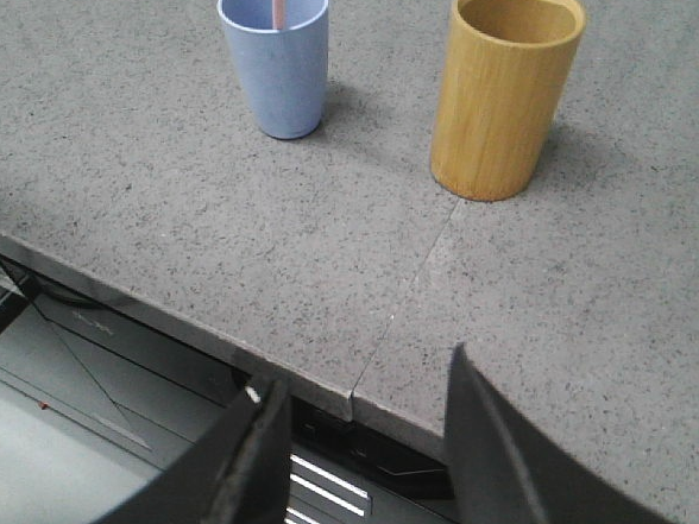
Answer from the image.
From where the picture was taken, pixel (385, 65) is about 545 mm away.
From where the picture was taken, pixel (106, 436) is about 1112 mm away.
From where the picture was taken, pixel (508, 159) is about 408 mm away.
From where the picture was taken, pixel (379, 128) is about 492 mm away.
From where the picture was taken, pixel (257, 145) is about 482 mm away.
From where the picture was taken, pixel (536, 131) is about 393 mm away.
